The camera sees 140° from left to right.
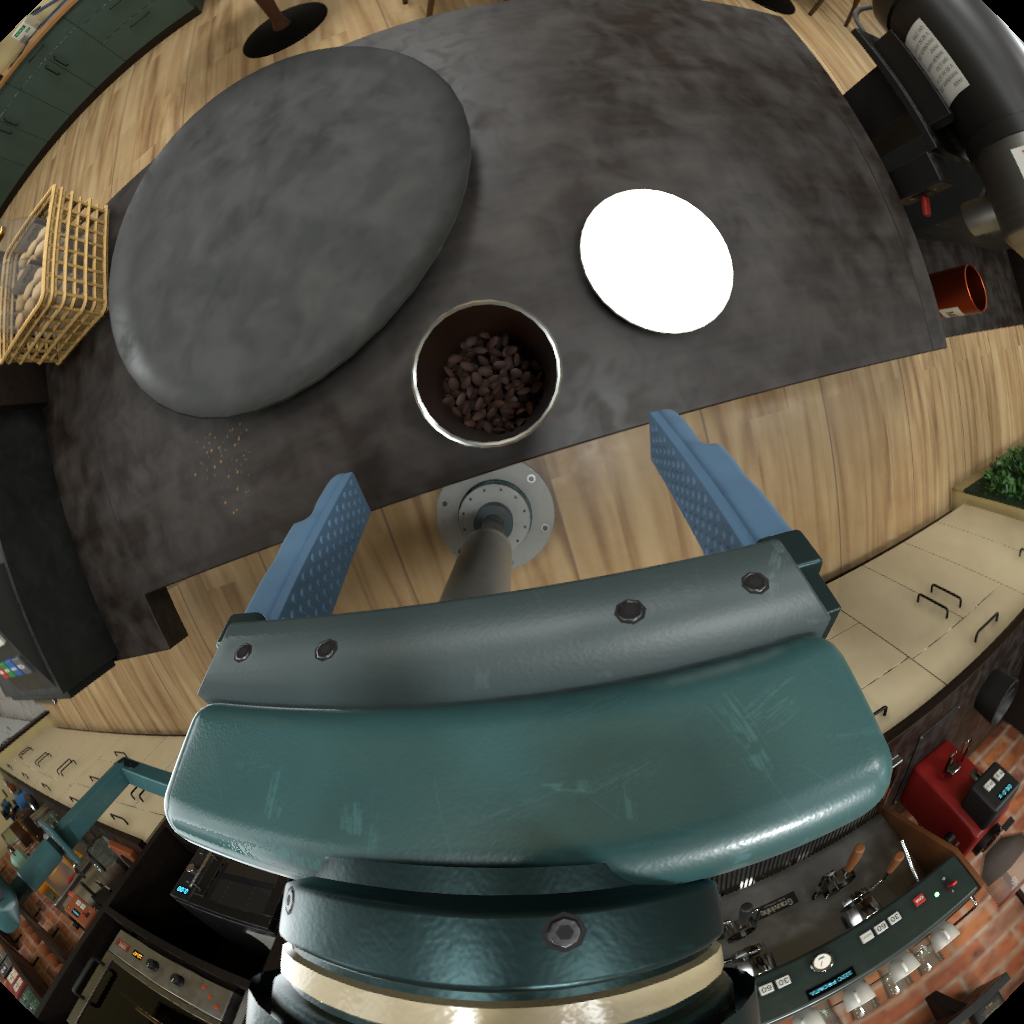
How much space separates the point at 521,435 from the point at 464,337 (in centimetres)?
8.6

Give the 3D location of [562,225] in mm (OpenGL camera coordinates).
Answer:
(39, 220, -268)

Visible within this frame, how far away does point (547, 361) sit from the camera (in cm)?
22.5

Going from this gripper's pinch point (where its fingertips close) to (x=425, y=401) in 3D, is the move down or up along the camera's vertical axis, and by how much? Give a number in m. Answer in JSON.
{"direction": "up", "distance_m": 0.040}

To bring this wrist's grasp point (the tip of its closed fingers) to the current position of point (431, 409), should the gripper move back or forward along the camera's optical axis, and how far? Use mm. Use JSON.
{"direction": "forward", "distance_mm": 63}

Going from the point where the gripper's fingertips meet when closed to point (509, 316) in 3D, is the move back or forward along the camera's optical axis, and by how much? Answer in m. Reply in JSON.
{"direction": "forward", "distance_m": 0.055}

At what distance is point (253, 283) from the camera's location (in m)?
0.271

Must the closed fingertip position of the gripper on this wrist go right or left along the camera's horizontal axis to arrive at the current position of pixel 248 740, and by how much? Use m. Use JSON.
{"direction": "left", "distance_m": 0.037}

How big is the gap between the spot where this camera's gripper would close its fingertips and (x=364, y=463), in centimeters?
19.3

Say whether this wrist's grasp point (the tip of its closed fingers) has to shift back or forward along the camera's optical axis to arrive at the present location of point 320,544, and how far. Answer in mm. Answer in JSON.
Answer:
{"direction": "back", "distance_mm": 31}

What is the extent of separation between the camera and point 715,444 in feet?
0.372

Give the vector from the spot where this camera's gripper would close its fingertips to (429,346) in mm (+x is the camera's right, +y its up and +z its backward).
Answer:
(-39, 70, -55)

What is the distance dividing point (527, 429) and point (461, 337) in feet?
0.270

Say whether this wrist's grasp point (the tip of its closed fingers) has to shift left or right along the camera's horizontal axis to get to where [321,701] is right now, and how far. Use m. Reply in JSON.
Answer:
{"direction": "left", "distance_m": 0.025}

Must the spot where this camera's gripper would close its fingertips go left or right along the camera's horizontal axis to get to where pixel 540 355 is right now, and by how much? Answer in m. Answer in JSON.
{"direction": "right", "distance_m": 0.021}

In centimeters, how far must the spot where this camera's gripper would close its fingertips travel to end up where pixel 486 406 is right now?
13.0

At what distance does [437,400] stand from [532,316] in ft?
0.258

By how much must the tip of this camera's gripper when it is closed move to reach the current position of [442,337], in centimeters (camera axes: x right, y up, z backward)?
(-3.4, 7.8, -6.4)

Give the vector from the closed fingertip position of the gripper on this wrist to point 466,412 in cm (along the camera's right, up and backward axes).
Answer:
(-2.4, 4.4, -10.1)

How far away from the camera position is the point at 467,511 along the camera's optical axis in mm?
1268
